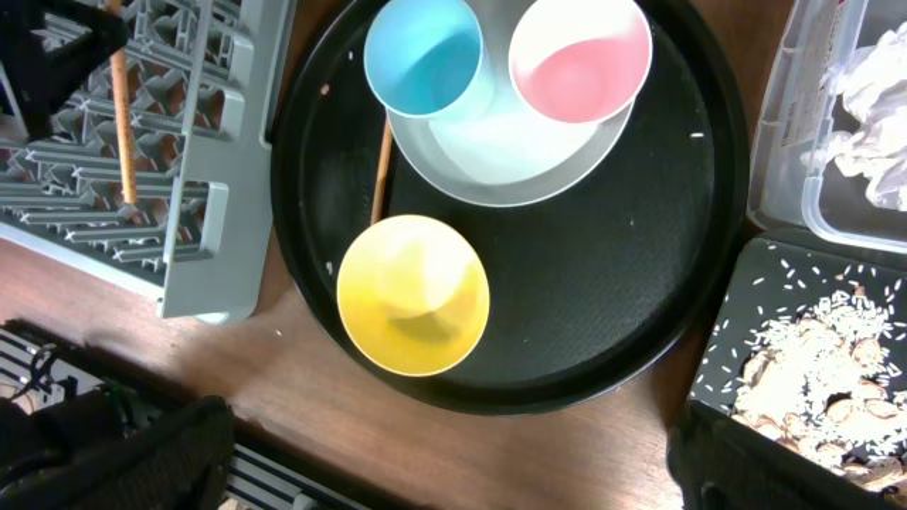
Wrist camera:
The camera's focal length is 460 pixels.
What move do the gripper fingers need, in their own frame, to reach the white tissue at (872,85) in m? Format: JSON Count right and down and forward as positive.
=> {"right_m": 0.247, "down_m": -0.050, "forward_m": 0.215}
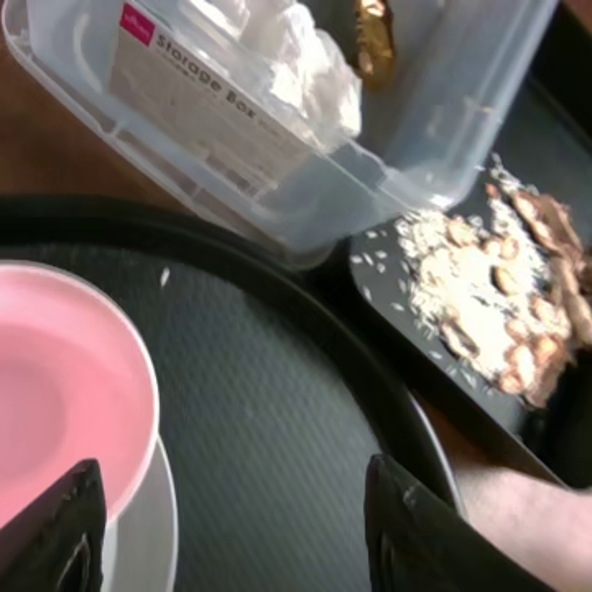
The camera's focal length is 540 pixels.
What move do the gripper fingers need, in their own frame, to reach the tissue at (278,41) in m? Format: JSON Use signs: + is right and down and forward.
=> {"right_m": 0.019, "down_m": -0.070, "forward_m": 0.206}
